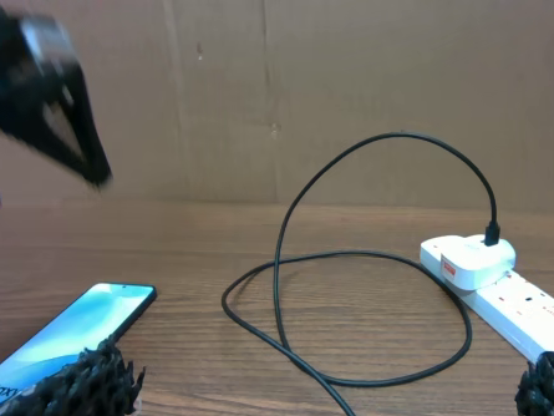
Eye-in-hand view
How far is the white plug near (479,259) from the end of the gripper fingers? Roughly is fine. Tell me briefly. -> From the fingertips, the distance to the white plug near (479,259) comes to 0.32 m.
Does reaching the socket near (528,310) mean moving the hand left or right? Tell me briefly. -> Horizontally, the socket near (528,310) is offset from the gripper to the right.
How far must the end effector move forward until its tips are level with the socket near (528,310)? Roughly is fine. Tell me briefly. -> The along-axis distance from the fingertips to the socket near (528,310) works out to 0.22 m.
